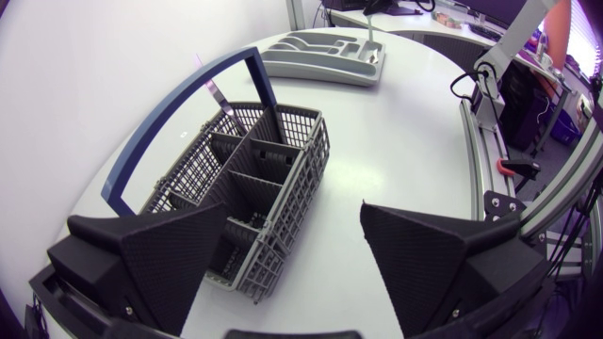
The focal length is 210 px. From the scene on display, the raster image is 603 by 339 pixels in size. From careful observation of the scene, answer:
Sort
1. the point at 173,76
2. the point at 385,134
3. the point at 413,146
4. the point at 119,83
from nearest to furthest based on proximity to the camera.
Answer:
the point at 413,146
the point at 385,134
the point at 119,83
the point at 173,76

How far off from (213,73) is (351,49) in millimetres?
572

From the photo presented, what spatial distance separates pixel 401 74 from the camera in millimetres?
510

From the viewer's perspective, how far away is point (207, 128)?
27.9cm

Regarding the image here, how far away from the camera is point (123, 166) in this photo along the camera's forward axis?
0.105 m

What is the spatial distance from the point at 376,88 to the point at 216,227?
492 mm

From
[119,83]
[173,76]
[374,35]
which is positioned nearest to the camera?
[119,83]

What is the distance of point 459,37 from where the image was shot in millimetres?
786

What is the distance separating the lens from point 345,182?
32.0 centimetres

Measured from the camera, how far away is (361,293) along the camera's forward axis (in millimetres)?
208

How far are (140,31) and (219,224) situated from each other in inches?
29.37

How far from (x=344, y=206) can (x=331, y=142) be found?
0.130 metres

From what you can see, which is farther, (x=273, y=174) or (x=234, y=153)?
(x=273, y=174)

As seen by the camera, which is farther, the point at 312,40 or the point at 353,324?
the point at 312,40

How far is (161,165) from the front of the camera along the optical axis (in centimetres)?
41.9

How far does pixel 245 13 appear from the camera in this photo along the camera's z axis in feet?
2.902

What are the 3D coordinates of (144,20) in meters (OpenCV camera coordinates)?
(-0.492, -0.444, 0.478)

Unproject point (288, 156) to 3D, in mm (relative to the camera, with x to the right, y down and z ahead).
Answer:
(-4, 4, 246)

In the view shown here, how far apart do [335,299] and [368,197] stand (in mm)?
153

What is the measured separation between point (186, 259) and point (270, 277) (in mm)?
153

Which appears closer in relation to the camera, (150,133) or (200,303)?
(150,133)

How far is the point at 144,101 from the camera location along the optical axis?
1.936 feet

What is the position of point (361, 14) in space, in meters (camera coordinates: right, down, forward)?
(0.418, -0.847, 1.055)
